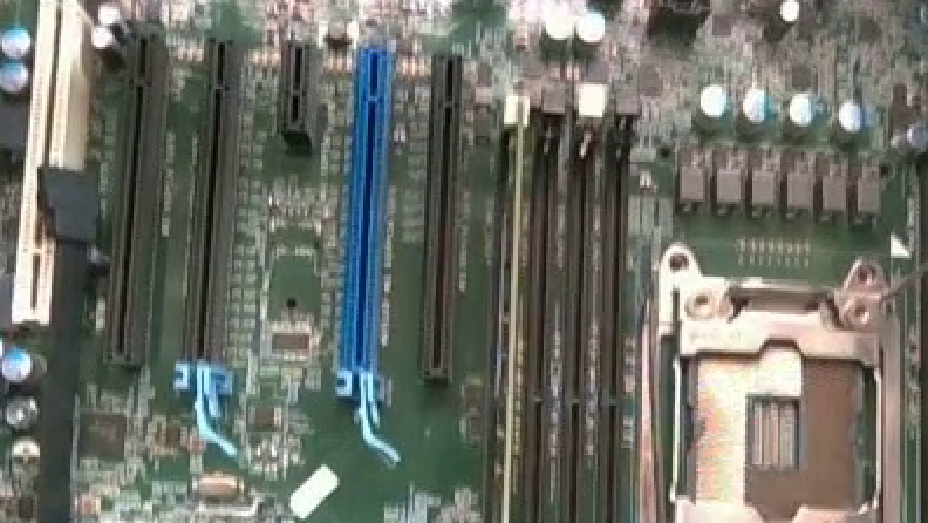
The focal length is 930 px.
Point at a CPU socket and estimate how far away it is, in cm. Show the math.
Position in the image: (767, 376)
Endpoints: (641, 429), (901, 433)
Apparent span = √((901 − 641)² + (433 − 429)²) = 260 px
True span ≈ 7.6 cm
Depth = focal length × true span / apparent span = 930 × 7.6 / 260 = 27.2 cm
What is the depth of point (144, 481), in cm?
24.4
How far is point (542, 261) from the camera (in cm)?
25.8
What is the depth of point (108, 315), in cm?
24.0
